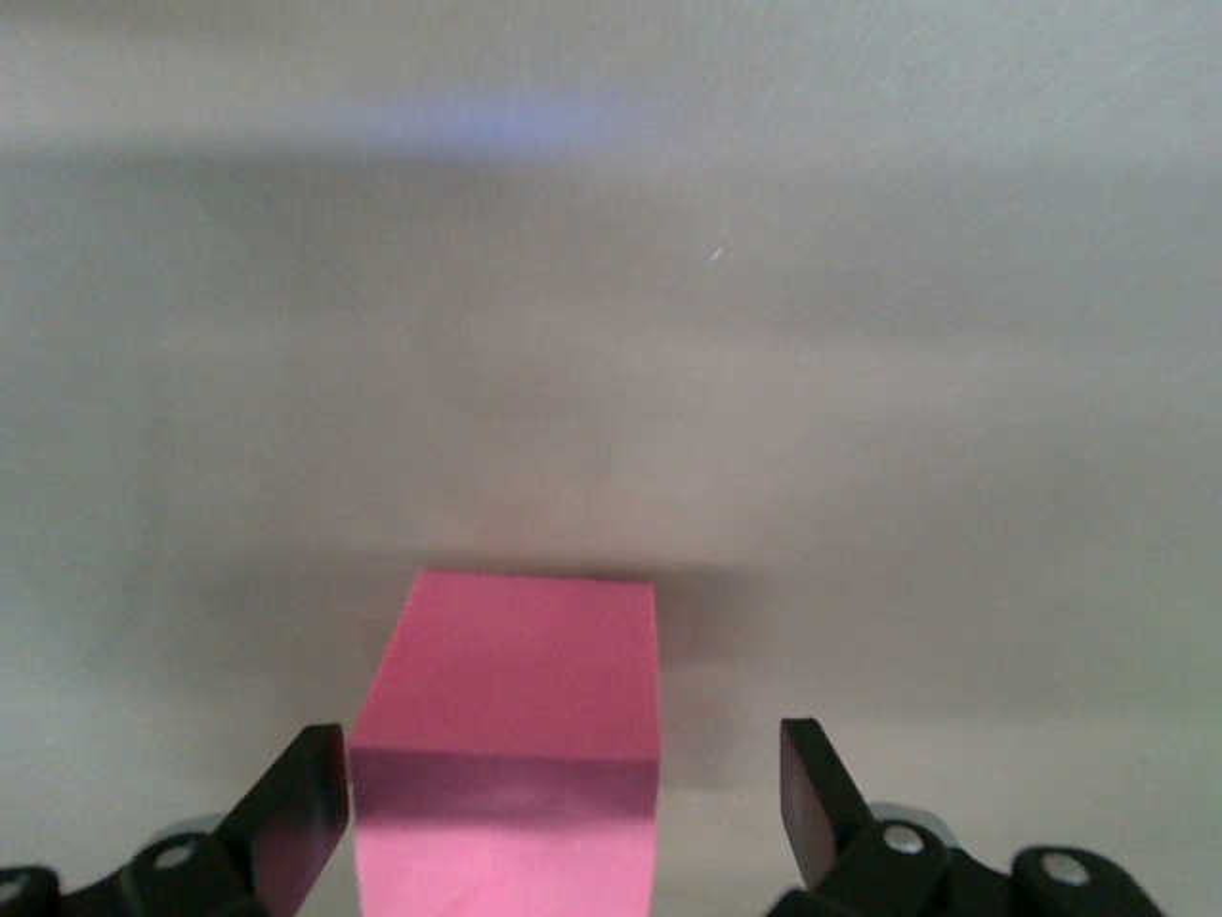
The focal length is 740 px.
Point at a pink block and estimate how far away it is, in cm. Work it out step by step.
Pixel: (503, 749)
Edges: (350, 745), (657, 745)
Apparent span = 657 − 350 = 307 px
Physical span ≈ 5.5 cm
Distance from the camera = focal length × physical span ÷ apparent span = 740 × 5.5 ÷ 307 = 13.3 cm
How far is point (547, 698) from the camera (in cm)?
14.4
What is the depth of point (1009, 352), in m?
0.157
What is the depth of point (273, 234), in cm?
14.6
